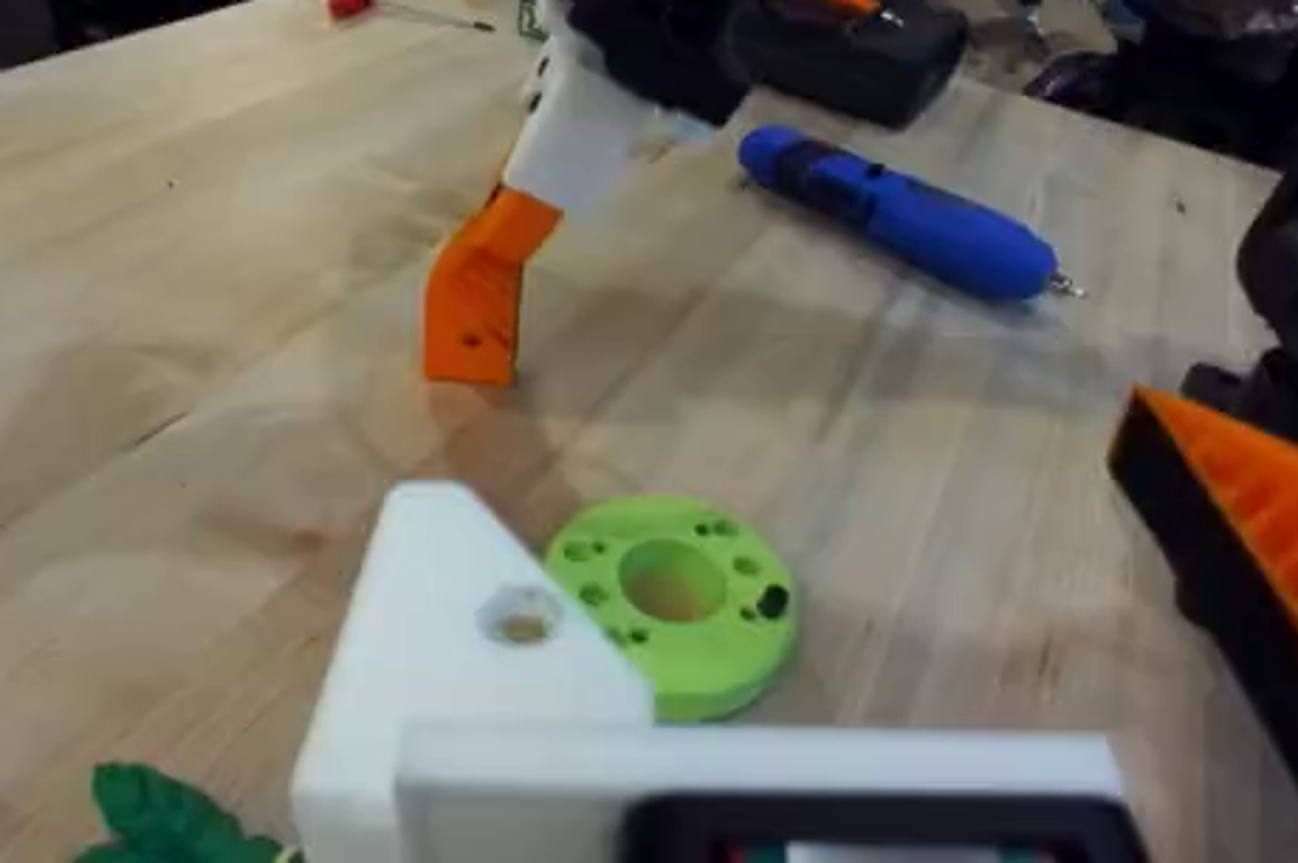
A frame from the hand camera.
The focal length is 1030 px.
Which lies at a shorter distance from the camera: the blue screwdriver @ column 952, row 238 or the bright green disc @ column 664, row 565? The closer one is the bright green disc.
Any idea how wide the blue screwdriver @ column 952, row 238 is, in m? Close to 0.046 meters.
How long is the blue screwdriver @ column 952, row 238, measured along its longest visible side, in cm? 23.2 centimeters or so.
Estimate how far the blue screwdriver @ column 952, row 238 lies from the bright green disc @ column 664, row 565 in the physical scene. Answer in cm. It comes to 31.2 centimeters.
